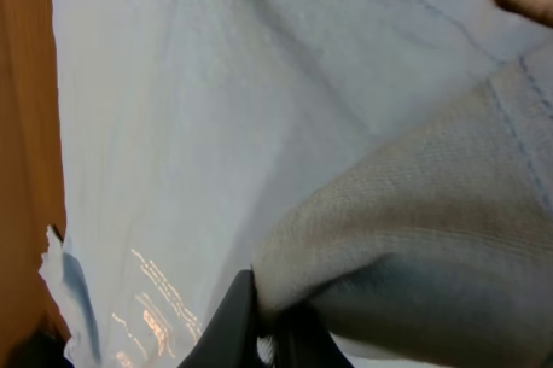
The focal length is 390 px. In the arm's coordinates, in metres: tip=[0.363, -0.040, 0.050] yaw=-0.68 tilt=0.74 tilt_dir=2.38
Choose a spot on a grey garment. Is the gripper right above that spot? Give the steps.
Grey garment: at (490, 179)
Spot straight below the gripper: (384, 202)
Error right in the picture ≈ 0.032 m
Error up in the picture ≈ 0.023 m
Picture right, in the arm's axes = (cos(yaw), sin(yaw)) = (cos(-0.68), sin(-0.68)) = (0.778, -0.629)
Picture up, in the arm's axes = (-sin(yaw), cos(yaw)) = (0.629, 0.778)
Move = error right × picture right + error up × picture up = 0.032 × (0.778, -0.629) + 0.023 × (0.629, 0.778) = (0.039, -0.002) m
New position = tip + move = (0.363, -0.040) + (0.039, -0.002) = (0.402, -0.042) m
Distance to move = √(0.039² + (-0.002)²) = 0.039 m
Lined up (within 0.02 m)? 0.039 ≥ 0.02, so no
